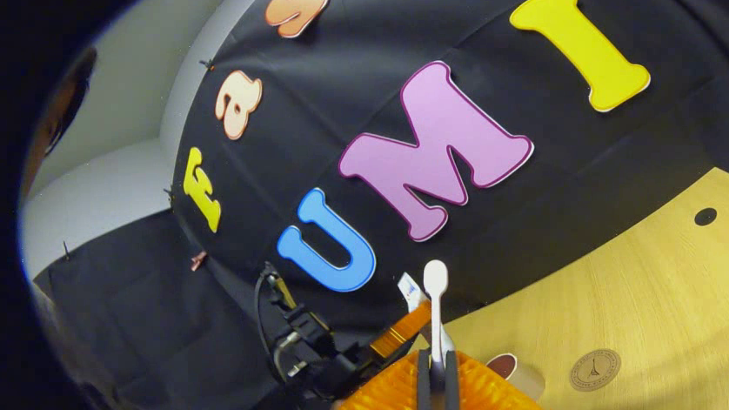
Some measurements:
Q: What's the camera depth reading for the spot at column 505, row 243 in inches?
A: 22
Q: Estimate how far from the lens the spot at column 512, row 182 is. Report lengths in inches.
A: 20
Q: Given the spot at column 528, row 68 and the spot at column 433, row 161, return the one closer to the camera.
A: spot at column 528, row 68
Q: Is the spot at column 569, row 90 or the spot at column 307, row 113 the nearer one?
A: spot at column 569, row 90
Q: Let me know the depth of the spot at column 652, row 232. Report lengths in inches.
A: 14
